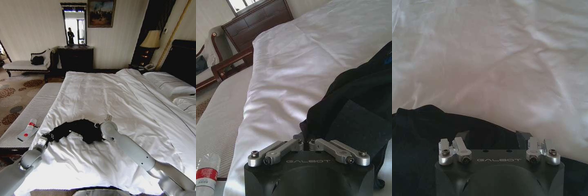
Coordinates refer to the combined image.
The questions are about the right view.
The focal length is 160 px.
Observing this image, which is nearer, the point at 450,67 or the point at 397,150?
the point at 397,150

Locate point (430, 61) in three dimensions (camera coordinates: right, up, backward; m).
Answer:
(-0.144, 0.088, -0.386)

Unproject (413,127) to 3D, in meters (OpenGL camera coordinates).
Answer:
(-0.115, -0.045, -0.237)

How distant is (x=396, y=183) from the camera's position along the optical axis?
21.8 centimetres

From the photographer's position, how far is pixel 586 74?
0.909 ft

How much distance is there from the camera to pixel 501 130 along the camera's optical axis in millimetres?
248

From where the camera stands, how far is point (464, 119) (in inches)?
9.88

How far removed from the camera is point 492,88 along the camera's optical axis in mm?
311

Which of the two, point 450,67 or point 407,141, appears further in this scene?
point 450,67

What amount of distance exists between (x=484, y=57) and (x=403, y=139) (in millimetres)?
231

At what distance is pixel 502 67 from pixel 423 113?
0.180 m

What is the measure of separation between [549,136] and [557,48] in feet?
0.621

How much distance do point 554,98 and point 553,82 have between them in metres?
0.034

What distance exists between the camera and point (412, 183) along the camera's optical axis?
21.1 centimetres

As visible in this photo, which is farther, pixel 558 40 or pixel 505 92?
pixel 558 40

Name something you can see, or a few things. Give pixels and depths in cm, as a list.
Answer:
- cloth (406,163): 22.2 cm

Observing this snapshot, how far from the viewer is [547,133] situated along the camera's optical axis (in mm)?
243

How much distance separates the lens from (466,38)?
399 mm
